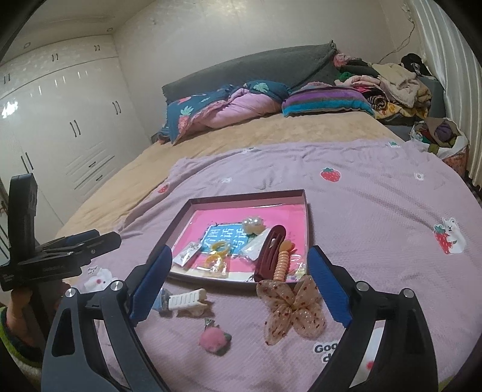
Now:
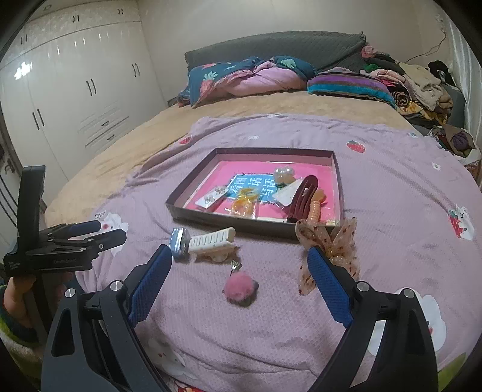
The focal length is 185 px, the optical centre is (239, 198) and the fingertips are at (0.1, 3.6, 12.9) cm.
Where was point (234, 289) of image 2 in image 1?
[207, 343]
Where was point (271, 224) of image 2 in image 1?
[238, 283]
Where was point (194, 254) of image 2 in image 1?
[175, 309]
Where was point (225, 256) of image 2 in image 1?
[201, 311]
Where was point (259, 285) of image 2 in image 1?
[232, 336]
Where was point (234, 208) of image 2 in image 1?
[206, 265]
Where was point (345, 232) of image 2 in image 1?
[306, 289]
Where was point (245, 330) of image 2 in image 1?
[222, 374]
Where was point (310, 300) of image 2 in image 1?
[277, 350]
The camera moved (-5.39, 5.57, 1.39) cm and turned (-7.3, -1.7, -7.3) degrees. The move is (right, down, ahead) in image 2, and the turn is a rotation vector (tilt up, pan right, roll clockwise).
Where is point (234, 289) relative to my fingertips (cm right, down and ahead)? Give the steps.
Match in image 1: (207, 343)
Lens distortion: too large to triangulate
Estimated depth ≈ 20.1 cm
Right of the camera ≈ -0.5 cm
Down from the camera ≈ 10.9 cm
From the fingertips = (right, down, depth) - fingertips = (-0.5, 10.9, 20.1) - (0.1, 3.6, 12.9) = (-0.6, 7.3, 7.2) cm
Would the fingertips close on that exact spot? no
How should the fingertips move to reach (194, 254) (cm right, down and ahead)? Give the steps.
Match in image 1: (175, 309)
Lens distortion: too large to triangulate
Estimated depth ≈ 26.5 cm
Right of the camera ≈ -6.8 cm
Down from the camera ≈ 8.4 cm
From the fingertips = (right, down, depth) - fingertips = (-6.8, 8.4, 26.5) - (0.1, 3.6, 12.9) = (-6.9, 4.8, 13.6) cm
Would the fingertips close on that exact spot? no
